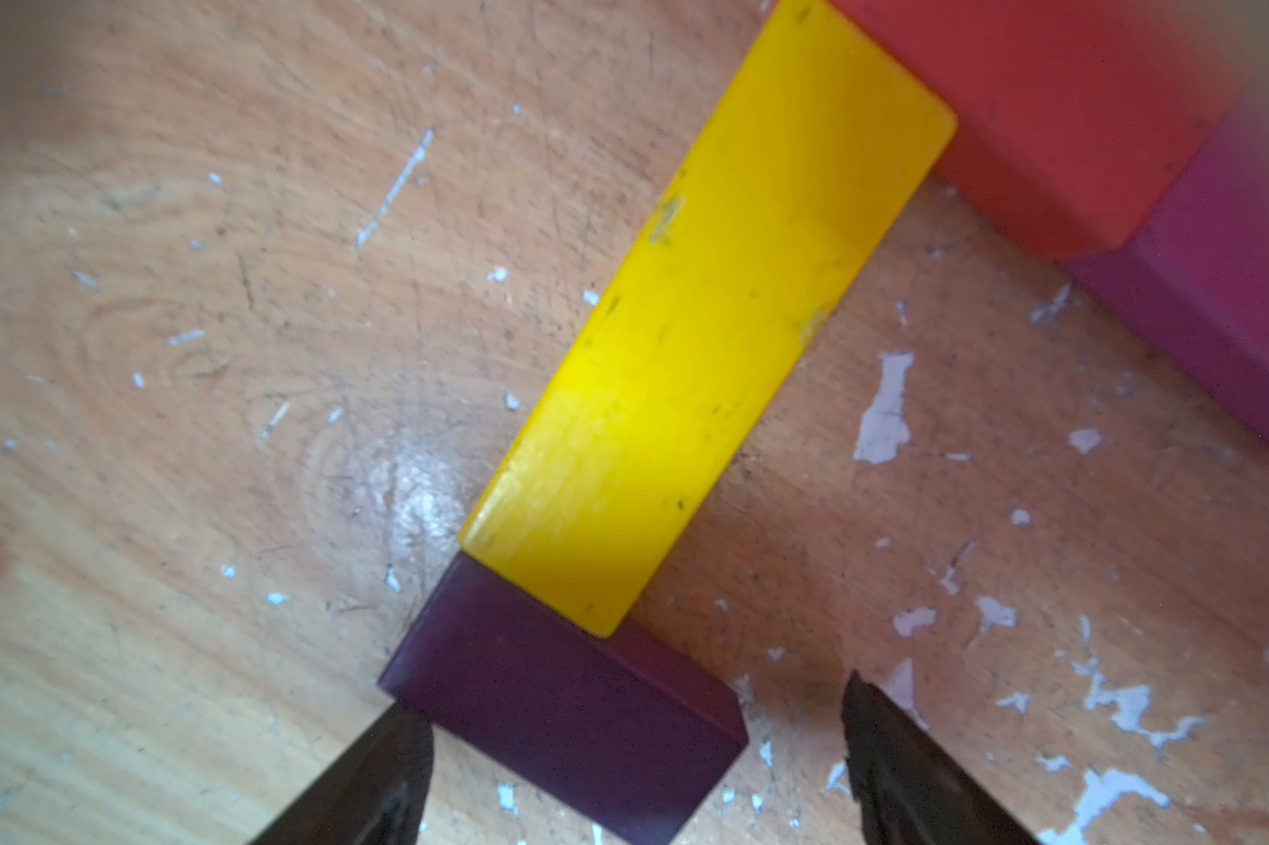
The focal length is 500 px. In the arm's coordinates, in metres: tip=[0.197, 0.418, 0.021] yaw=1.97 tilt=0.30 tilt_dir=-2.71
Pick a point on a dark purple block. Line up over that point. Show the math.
Dark purple block: pixel (559, 728)
Going straight down, the gripper lands at: (642, 717)
Offset right in the picture: about -0.014 m
Offset up in the picture: about 0.003 m
Picture right, in the arm's axes = (cos(yaw), sin(yaw)) = (cos(1.97), sin(1.97)) = (-0.389, 0.921)
Picture up, in the arm's axes = (-sin(yaw), cos(yaw)) = (-0.921, -0.389)
Move = offset right * picture right + offset up * picture up = -0.014 * (-0.389, 0.921) + 0.003 * (-0.921, -0.389) = (0.003, -0.014) m
Goal = tip + move = (0.197, 0.418) + (0.003, -0.014) = (0.200, 0.404) m
Length of the move = sqrt(0.003^2 + (-0.014)^2) = 0.014 m
Already lined up (within 0.02 m)? 0.014 < 0.02, so yes
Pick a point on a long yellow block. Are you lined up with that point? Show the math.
Long yellow block: pixel (703, 337)
Going straight down, the gripper lands at: (642, 717)
Offset right in the picture: about 0.010 m
Offset up in the picture: about 0.066 m
Picture right, in the arm's axes = (cos(yaw), sin(yaw)) = (cos(1.97), sin(1.97)) = (-0.389, 0.921)
Picture up, in the arm's axes = (-sin(yaw), cos(yaw)) = (-0.921, -0.389)
Move = offset right * picture right + offset up * picture up = 0.010 * (-0.389, 0.921) + 0.066 * (-0.921, -0.389) = (-0.065, -0.016) m
Goal = tip + move = (0.197, 0.418) + (-0.065, -0.016) = (0.132, 0.402) m
Length of the move = sqrt((-0.065)^2 + (-0.016)^2) = 0.067 m
Lined up (within 0.02 m)? 0.067 >= 0.02, so no
